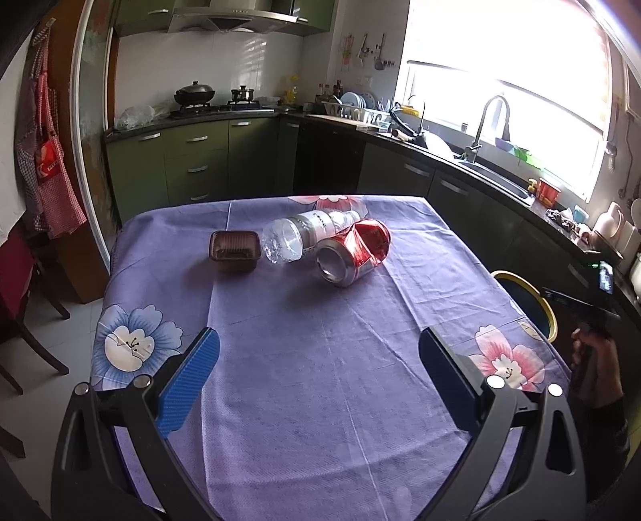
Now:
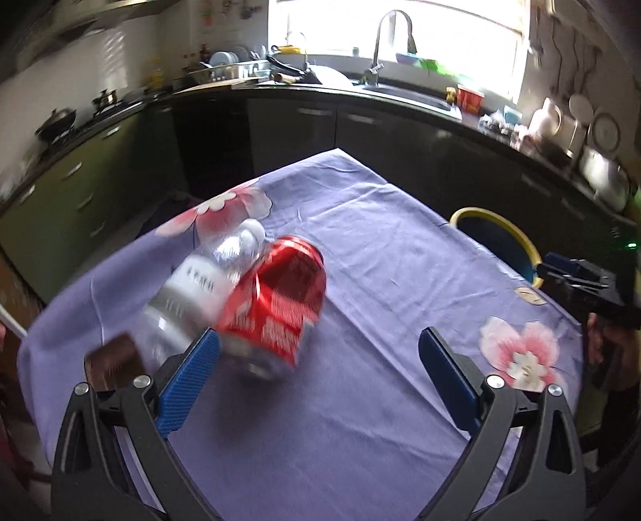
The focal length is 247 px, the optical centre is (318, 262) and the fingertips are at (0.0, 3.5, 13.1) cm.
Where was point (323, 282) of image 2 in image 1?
[386, 251]
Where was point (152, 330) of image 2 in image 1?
[275, 233]
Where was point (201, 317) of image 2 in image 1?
[313, 236]
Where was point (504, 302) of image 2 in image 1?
[506, 323]
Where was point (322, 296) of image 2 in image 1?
[382, 260]
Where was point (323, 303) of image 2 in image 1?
[381, 265]
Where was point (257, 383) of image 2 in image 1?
[324, 286]
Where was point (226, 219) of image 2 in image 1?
[337, 207]
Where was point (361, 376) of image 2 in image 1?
[388, 309]
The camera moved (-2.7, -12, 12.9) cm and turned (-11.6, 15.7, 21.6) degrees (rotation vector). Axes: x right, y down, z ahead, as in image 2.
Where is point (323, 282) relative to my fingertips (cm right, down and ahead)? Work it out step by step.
Same point in image 1: (386, 251)
Lens distortion: small
Corrected for the turn = (386, 251) rotated by (11.6, -15.7, -21.6) degrees = (301, 190)
Parallax in y = 190 − 282 = -92 px
Pixels from centre = 190 − 262 = -72 px
Depth = (focal length × move down − pixels from centre × move ahead) ÷ parallax = (247 × (-12) − (-72) × 12.9) ÷ (-92) = (-2964 − (-928.8)) ÷ (-92) = -2035.2 ÷ (-92) = 22.1 cm
Right of the camera = (x − centre x) × depth ÷ focal length = (323 − 318) × 22.1 ÷ 247 = 0.4 cm
Down from the camera = (y − centre y) × depth ÷ focal length = (282 − 262) × 22.1 ÷ 247 = 1.8 cm
From the fingertips = (right, down, depth) − fingertips = (0.4, 1.8, 22.1) − (0.0, 3.5, 13.1) = (0.4, -1.7, 9.0) cm
Between the fingers? no
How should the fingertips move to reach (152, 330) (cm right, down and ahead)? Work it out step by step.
Same point in image 1: (275, 233)
Lens distortion: too large to triangulate
Estimated depth ≈ 15.3 cm
Right of the camera ≈ -12.7 cm
Down from the camera ≈ 5.2 cm
From the fingertips = (right, down, depth) − fingertips = (-12.7, 5.2, 15.3) − (0.0, 3.5, 13.1) = (-12.7, 1.7, 2.2) cm
Between the fingers? no
